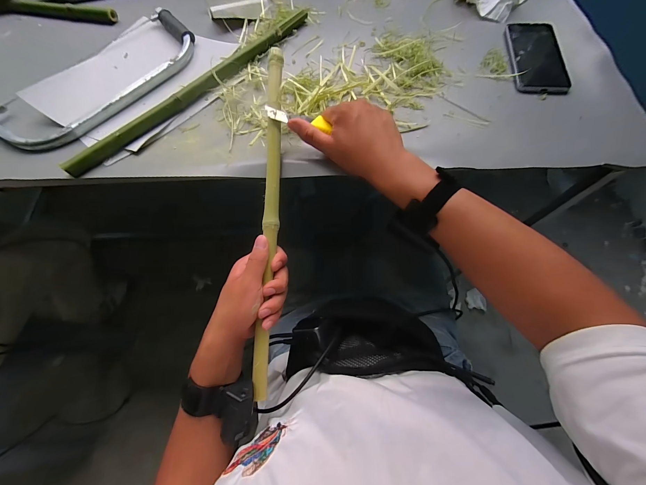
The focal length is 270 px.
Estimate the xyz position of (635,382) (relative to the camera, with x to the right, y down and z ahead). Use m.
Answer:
(0.206, 0.092, 0.179)

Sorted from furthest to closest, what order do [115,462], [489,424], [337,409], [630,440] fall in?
[115,462], [337,409], [489,424], [630,440]

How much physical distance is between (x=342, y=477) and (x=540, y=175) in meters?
1.70

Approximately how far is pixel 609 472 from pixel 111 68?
778mm

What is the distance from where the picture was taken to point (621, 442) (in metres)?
0.17

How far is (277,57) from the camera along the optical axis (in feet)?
1.19

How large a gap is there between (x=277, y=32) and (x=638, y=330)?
1.963 feet

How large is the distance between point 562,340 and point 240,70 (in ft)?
1.81

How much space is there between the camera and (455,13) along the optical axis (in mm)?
505

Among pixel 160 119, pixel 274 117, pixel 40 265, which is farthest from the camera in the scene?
pixel 40 265

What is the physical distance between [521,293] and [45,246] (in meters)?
1.04

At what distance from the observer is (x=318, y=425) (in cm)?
25.9

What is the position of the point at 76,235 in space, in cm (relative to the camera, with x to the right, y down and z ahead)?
(-74.8, -2.2, 82.4)

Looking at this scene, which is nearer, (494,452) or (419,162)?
(494,452)

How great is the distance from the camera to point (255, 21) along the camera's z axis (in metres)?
0.51

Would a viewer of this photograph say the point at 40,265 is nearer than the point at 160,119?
No

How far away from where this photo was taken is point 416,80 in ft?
1.42

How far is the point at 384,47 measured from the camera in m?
0.47

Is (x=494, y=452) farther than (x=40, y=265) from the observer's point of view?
No

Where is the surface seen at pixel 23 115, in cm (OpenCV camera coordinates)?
(-48.0, -20.3, 43.5)

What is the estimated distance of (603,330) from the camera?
20.3cm

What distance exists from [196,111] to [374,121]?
0.963 feet

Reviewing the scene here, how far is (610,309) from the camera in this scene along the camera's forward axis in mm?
225
